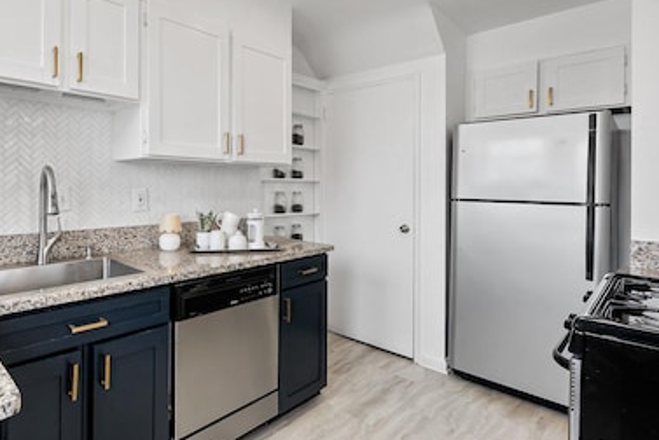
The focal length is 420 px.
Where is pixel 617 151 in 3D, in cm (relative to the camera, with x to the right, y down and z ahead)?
(162, -42, 283)

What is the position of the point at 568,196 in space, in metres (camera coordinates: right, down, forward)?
(1.25, -0.14, 2.60)

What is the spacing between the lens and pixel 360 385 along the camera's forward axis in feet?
9.33

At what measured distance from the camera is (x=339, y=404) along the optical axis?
257 centimetres

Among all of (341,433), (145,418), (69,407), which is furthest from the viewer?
(341,433)

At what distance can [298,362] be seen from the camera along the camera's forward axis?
2.34 metres

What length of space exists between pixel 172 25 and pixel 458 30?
2.16 meters

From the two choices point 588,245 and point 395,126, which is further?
point 395,126

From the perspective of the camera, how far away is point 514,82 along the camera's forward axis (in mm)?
3175

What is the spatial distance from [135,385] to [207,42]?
167 cm

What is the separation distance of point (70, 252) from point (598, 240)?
106 inches

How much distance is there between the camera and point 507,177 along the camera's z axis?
9.11 ft

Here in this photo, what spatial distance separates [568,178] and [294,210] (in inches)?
71.2

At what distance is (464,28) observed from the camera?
129 inches

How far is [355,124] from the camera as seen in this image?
3.45 meters

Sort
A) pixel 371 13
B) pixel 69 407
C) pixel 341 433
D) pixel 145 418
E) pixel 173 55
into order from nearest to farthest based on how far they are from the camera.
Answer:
pixel 69 407
pixel 145 418
pixel 173 55
pixel 341 433
pixel 371 13

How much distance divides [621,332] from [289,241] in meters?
1.70

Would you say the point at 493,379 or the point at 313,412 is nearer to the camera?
the point at 313,412

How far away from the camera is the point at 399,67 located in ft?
10.5

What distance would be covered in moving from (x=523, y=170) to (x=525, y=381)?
123 centimetres

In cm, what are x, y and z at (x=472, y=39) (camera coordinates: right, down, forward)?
(102, -137, 336)

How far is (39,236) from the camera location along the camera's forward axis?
1.68 m

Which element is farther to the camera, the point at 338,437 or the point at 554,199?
the point at 554,199
